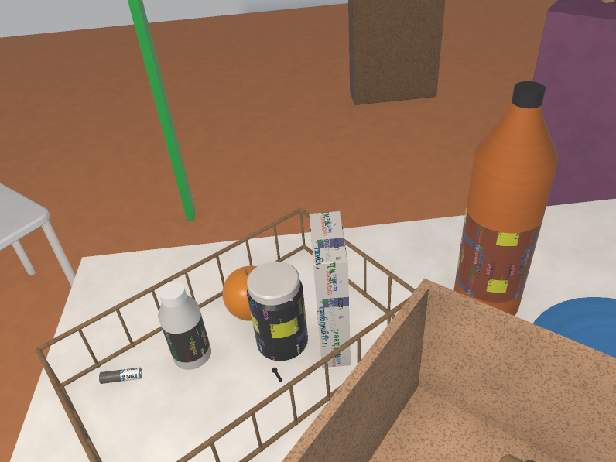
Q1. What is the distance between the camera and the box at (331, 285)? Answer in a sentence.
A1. The depth of the box at (331, 285) is 57.8 cm.

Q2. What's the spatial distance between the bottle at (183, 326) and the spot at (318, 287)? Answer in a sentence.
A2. Taking depth into account, the bottle at (183, 326) and the spot at (318, 287) are 17.5 cm apart.

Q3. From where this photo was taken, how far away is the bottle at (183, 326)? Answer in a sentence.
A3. The camera sees the bottle at (183, 326) at a depth of 63.2 cm.

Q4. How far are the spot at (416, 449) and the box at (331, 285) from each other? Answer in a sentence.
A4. In the real scene, the spot at (416, 449) and the box at (331, 285) are separated by 19.9 cm, point to point.

